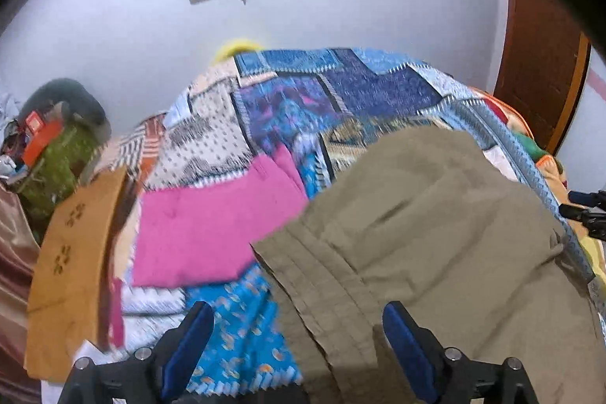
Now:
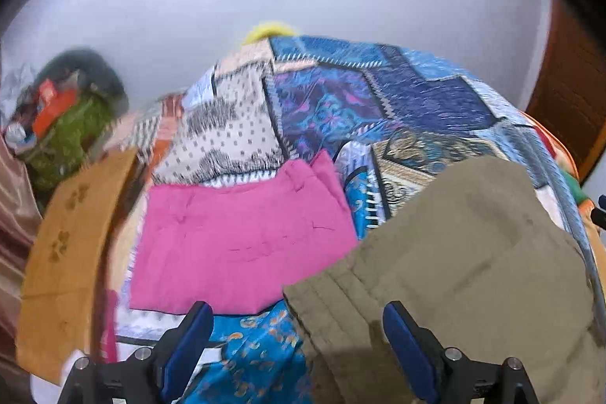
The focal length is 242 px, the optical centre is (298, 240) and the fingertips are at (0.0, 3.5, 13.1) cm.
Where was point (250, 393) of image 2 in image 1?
[234, 342]
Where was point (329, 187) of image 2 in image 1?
[287, 172]
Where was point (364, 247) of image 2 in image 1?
[311, 206]
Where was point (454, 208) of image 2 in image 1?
[383, 167]
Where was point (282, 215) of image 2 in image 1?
[252, 200]
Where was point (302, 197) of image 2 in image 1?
[267, 184]
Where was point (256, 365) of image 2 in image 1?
[237, 317]
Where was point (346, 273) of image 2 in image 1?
[297, 226]
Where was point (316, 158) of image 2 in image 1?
[276, 151]
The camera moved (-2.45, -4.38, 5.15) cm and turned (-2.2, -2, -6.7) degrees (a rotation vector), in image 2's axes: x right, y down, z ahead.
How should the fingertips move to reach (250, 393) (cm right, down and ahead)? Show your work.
In image 1: (234, 342)
Lens distortion: too large to triangulate
Estimated depth: about 16.2 cm
Right of the camera: about -3.8 cm
Down from the camera: about 12.2 cm
From the fingertips = (right, down, depth) - fingertips = (-3.8, 12.2, 16.2) - (0.0, 3.5, 13.1) = (-3.8, 8.7, 3.1) cm
Would closing now pinch that exact spot? no
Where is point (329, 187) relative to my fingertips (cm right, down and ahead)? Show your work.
In image 1: (287, 172)
Lens distortion: small
With the camera's turn undone = (287, 172) rotated by (2.2, 2, 6.7) degrees = (304, 162)
Shift in x = 304 - 329 = -25 px
Pixels from centre = 304 - 298 = 6 px
Depth = (focal length * move right - pixels from centre * move ahead) / shift = (242 * (-2.45) - 6 * 5.15) / (-25) = (-592.9 - 30.9) / (-25) = -623.8 / (-25) = 25.0 cm
Right of the camera = (x - centre x) * depth / focal length = (329 - 298) * 25.0 / 242 = 3.2 cm
Down from the camera = (y - centre y) * depth / focal length = (187 - 240) * 25.0 / 242 = -5.5 cm
From the fingertips = (right, down, depth) - fingertips = (3.2, -5.5, 25.0) - (0.0, 3.5, 13.1) = (3.2, -9.0, 11.9) cm
Would closing now pinch that exact spot? no
